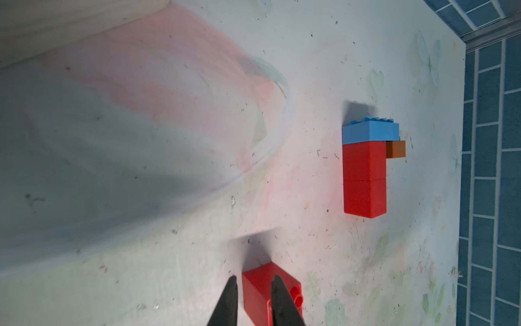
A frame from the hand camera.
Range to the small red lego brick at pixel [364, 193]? About 19.6 cm.
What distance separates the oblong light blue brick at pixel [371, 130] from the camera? About 18.8 cm.
